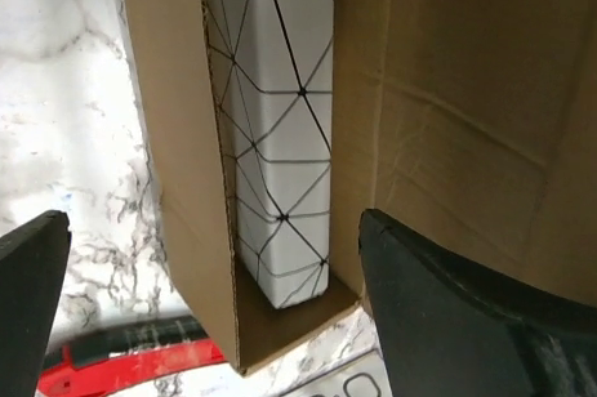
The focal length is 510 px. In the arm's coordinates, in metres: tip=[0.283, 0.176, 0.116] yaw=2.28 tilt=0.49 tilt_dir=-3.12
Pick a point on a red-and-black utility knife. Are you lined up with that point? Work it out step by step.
Red-and-black utility knife: at (107, 361)
Spot straight below the gripper: (169, 139)
Offset right in the picture ≈ -0.039 m
Offset up in the picture ≈ -0.143 m
Picture right, in the arm's axes = (cos(yaw), sin(yaw)) = (cos(2.28), sin(2.28)) = (-0.651, 0.759)
Picture up, in the arm's axes = (-sin(yaw), cos(yaw)) = (-0.759, -0.651)
Move = offset right × picture right + offset up × picture up = -0.039 × (-0.651, 0.759) + (-0.143) × (-0.759, -0.651) = (0.134, 0.063) m
New position = tip + move = (0.283, 0.176) + (0.134, 0.063) = (0.417, 0.239) m
Length of the move = √(0.134² + 0.063²) = 0.148 m
Lined up (within 0.02 m)? 0.148 ≥ 0.02, so no
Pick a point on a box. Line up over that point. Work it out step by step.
Box: at (489, 65)
Spot straight below the gripper: (169, 139)
Offset right in the picture ≈ 0.072 m
Offset up in the picture ≈ 0.045 m
Picture right, in the arm's axes = (cos(yaw), sin(yaw)) = (cos(2.28), sin(2.28)) = (-0.651, 0.759)
Picture up, in the arm's axes = (-sin(yaw), cos(yaw)) = (-0.759, -0.651)
Move = offset right × picture right + offset up × picture up = 0.072 × (-0.651, 0.759) + 0.045 × (-0.759, -0.651) = (-0.081, 0.025) m
New position = tip + move = (0.283, 0.176) + (-0.081, 0.025) = (0.202, 0.201) m
Length of the move = √((-0.081)² + 0.025²) = 0.085 m
Lined up before moving (within 0.02 m)? 0.085 ≥ 0.02, so no
